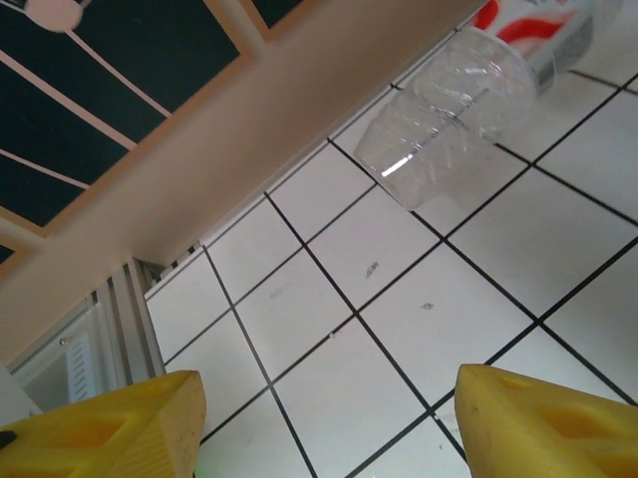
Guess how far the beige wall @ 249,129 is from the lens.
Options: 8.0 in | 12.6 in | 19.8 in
19.8 in
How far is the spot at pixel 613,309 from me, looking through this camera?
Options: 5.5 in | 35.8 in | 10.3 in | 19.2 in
10.3 in
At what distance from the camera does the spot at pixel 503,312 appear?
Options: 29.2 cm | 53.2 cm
29.2 cm
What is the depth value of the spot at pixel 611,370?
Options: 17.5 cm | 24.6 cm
24.6 cm
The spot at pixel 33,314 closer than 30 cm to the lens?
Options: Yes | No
No
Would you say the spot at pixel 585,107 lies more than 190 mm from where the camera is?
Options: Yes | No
Yes
